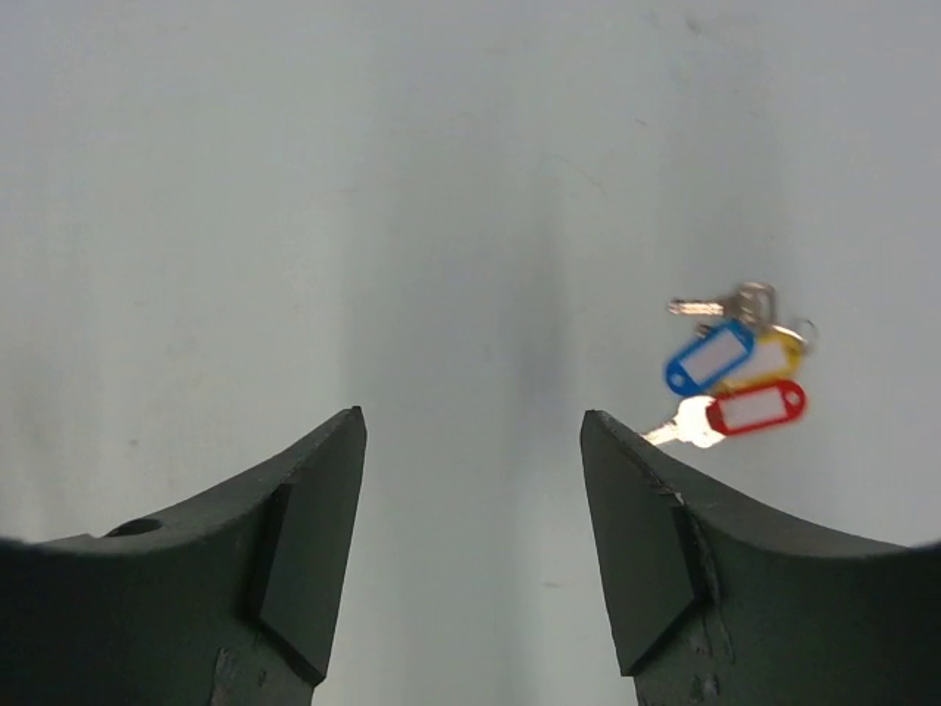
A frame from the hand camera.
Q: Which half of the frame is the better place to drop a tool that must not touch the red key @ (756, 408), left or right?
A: left
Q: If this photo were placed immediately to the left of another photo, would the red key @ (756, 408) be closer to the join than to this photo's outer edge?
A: yes
